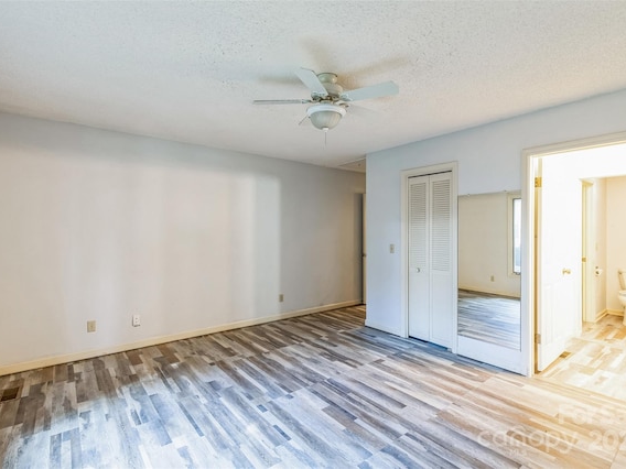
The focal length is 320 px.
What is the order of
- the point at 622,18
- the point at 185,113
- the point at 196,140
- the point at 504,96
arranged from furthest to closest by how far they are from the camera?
1. the point at 196,140
2. the point at 185,113
3. the point at 504,96
4. the point at 622,18

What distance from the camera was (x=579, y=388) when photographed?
2736 millimetres

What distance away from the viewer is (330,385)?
9.33 ft

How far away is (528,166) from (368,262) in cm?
234

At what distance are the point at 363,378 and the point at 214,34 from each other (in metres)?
2.91

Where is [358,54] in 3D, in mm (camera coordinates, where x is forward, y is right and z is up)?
(2016, 289, 1132)

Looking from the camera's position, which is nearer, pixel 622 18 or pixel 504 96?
pixel 622 18

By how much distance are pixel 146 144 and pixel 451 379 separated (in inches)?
164

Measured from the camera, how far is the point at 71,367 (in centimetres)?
329

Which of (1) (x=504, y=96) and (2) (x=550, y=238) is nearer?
(1) (x=504, y=96)

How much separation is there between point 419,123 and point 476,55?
130 cm

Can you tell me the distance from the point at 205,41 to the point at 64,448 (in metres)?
2.66

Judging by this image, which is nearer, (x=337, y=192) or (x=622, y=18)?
(x=622, y=18)

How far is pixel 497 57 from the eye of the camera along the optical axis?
6.68 ft

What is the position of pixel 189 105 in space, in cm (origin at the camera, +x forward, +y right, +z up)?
(289, -110, 115)

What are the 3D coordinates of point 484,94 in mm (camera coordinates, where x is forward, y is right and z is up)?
(2580, 1392, 1140)

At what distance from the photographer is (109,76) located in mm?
2354

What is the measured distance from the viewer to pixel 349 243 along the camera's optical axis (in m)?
5.92

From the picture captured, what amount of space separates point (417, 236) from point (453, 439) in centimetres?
241

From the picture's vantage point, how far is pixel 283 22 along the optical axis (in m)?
1.72

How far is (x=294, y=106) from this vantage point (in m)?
2.89

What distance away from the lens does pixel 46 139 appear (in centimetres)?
330

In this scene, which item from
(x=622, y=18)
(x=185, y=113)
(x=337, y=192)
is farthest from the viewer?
(x=337, y=192)
